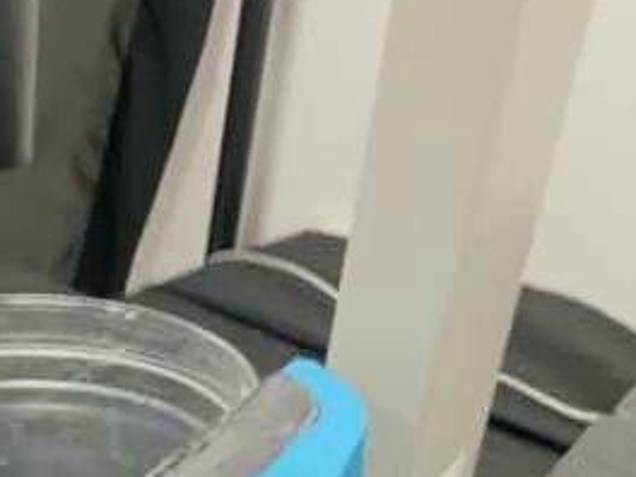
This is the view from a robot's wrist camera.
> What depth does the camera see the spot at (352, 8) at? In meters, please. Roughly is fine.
About 1.11 m.
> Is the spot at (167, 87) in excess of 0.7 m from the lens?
Yes
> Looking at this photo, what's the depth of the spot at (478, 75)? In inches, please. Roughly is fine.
Close to 7 in.
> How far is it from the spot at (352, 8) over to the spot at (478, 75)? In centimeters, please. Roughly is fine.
About 95 cm apart.
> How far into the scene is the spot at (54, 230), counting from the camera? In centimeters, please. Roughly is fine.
The depth is 125 cm.
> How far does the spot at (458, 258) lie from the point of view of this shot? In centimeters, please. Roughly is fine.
It's 19 cm away.
